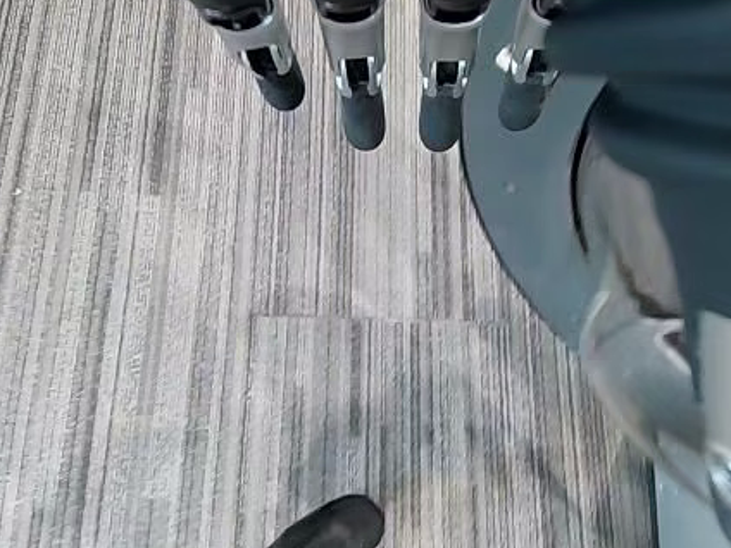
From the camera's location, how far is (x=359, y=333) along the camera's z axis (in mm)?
640

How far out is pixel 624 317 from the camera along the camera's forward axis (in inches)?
8.36

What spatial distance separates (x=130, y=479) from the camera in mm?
577

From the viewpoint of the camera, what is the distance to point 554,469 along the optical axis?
2.085 ft

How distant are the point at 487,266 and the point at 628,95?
0.633 m

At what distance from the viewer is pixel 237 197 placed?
0.655m

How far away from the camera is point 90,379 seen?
0.592m

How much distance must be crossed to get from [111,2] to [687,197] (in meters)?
0.782

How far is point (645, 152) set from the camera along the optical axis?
0.065m

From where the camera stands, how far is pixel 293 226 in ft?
2.155

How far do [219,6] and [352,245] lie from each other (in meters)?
0.550

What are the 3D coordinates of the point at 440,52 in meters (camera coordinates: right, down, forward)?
(0.022, -0.063, 0.152)

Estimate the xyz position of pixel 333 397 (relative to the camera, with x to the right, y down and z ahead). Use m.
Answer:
(-0.035, 0.140, 0.620)

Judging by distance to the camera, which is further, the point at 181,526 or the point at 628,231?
the point at 181,526

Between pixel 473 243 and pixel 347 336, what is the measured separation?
7.98 inches

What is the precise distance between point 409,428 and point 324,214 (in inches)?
10.80

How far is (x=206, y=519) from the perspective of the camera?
57.8cm

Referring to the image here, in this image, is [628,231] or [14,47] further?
[14,47]

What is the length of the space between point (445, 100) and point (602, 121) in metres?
0.109

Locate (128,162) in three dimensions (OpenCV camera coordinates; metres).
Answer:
(-0.270, -0.128, 0.646)
